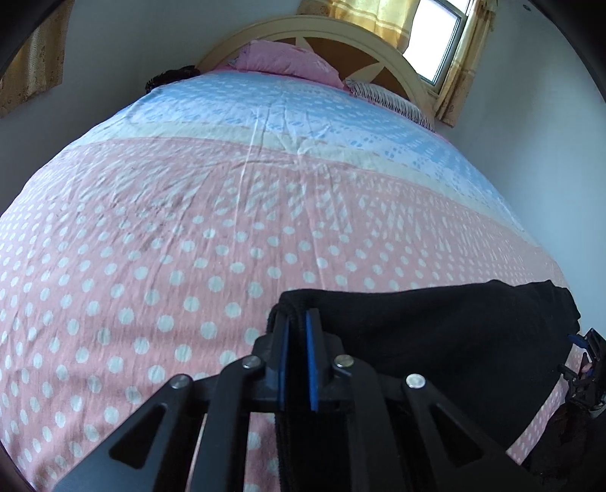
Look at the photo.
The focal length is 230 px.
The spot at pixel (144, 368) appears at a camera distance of 9.1 centimetres.
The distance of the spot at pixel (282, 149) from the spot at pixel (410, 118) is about 142.5 centimetres.
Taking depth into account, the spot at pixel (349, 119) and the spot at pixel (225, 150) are 42.7 centimetres apart.
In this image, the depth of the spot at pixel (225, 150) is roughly 25.1 centimetres.
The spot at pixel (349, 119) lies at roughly 52.6 centimetres from the camera.
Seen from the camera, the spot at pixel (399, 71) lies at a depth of 120.3 centimetres.
